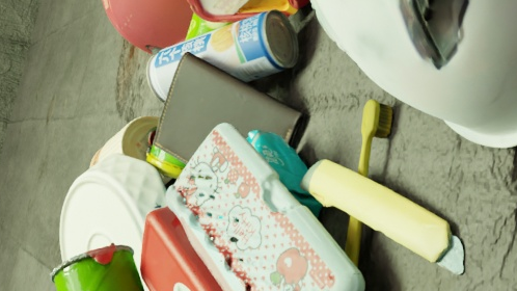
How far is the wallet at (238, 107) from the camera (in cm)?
81.6
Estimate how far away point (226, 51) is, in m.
0.824
